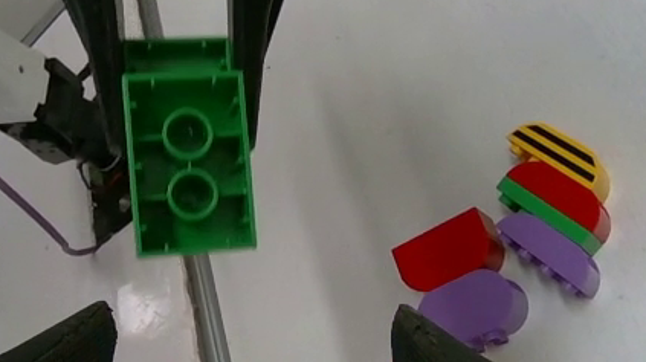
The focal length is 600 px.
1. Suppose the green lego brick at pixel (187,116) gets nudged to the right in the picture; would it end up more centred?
Yes
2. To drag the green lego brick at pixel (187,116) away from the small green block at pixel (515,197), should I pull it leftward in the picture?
Yes
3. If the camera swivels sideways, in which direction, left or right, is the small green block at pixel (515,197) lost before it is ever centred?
Left
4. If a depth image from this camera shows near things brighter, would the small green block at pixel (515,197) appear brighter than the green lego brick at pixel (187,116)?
No
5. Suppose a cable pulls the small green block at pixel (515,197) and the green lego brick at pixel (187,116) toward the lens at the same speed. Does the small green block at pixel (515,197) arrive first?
No
